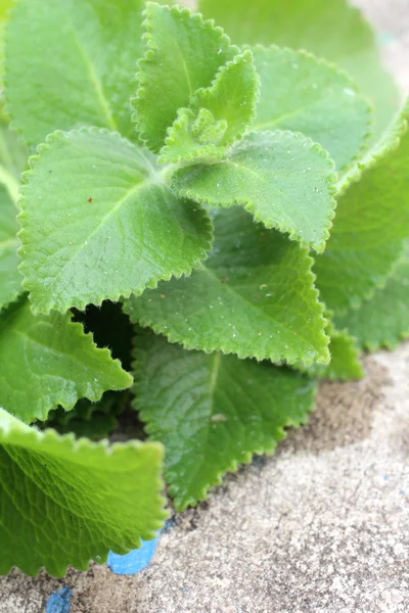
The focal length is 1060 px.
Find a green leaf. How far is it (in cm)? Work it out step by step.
Location: (242, 297)
Endpoints: (132, 297), (316, 299)
Size in the image = √((316 - 132)² + (299 - 297)²) = 184 px
Actual size ≈ 6.2 cm
Distance from the camera = focal length · actual size / size in the image = 1060 · 6.2 / 184 = 35.7 cm
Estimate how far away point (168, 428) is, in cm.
37.7
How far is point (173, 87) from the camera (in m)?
0.353
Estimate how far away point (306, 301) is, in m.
0.346
